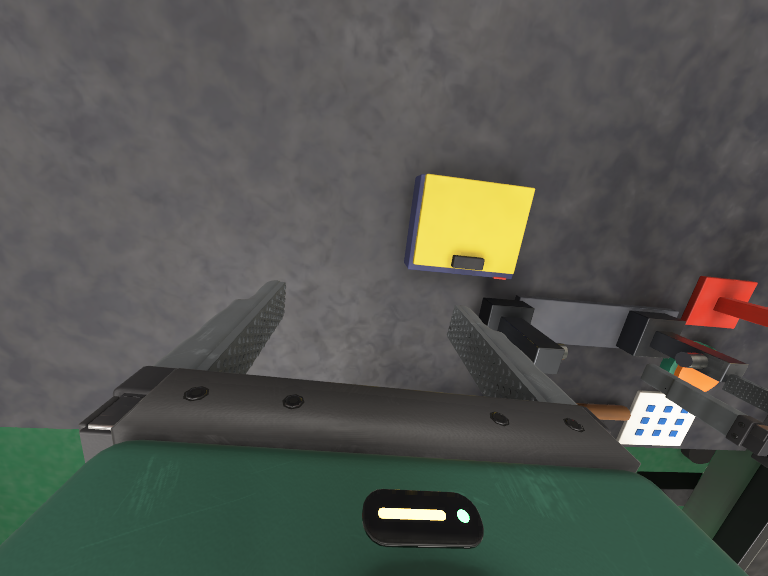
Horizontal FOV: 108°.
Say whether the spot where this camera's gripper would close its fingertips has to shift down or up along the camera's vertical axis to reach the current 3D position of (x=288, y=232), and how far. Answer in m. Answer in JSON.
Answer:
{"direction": "up", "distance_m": 0.098}

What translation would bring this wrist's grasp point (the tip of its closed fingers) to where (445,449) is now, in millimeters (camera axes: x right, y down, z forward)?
(22, 19, -127)

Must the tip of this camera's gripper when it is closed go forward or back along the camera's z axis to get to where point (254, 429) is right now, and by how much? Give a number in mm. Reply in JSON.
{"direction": "back", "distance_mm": 130}

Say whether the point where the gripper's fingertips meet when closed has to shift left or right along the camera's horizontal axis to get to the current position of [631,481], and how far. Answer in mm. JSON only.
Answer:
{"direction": "right", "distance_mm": 60}

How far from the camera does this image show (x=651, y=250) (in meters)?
0.472

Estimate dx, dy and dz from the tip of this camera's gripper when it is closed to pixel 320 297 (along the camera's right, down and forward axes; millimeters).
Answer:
(-94, 1, 269)

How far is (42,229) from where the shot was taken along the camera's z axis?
0.394m

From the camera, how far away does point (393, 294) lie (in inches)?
18.16

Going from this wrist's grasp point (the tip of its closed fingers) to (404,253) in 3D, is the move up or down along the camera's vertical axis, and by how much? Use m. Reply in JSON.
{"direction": "up", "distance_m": 0.070}

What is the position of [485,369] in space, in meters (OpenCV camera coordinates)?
(0.050, 0.040, 0.136)

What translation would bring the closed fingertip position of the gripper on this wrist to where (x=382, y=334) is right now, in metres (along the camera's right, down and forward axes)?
(0.006, 0.065, 0.296)

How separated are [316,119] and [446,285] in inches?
12.19

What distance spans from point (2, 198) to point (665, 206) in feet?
3.203

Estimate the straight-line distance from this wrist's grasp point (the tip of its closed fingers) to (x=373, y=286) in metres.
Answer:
0.270

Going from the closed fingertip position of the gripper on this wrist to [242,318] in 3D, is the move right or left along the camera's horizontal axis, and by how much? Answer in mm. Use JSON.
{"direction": "left", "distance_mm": 51}

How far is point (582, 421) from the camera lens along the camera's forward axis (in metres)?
0.074

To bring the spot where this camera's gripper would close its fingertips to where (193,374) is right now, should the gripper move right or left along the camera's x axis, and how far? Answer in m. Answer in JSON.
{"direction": "left", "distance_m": 0.037}

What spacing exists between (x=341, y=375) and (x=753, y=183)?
0.749 m

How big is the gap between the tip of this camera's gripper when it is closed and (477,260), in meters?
0.249

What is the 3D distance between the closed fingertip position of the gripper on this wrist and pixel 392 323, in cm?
29.6
